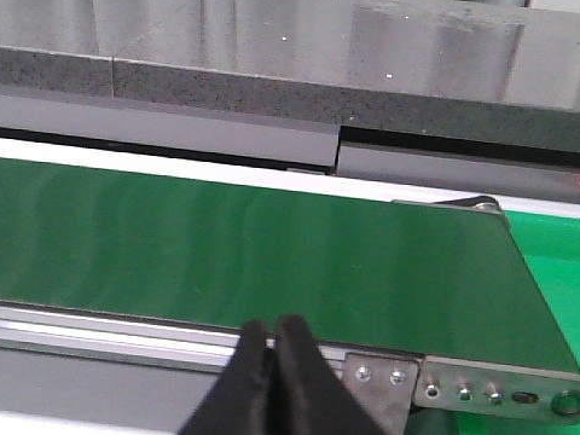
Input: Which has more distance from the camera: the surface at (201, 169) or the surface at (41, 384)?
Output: The surface at (201, 169)
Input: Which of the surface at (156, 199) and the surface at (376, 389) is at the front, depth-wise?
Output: The surface at (376, 389)
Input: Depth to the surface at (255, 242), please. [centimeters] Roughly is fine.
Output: 34 centimeters
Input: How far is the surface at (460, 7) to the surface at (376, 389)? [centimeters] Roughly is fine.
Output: 84 centimeters
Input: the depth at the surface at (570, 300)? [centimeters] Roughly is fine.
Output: 45 centimeters
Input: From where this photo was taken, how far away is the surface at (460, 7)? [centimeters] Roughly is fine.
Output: 97 centimeters
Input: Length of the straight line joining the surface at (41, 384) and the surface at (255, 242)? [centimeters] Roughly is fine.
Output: 14 centimeters
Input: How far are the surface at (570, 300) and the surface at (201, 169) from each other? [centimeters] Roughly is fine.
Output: 33 centimeters
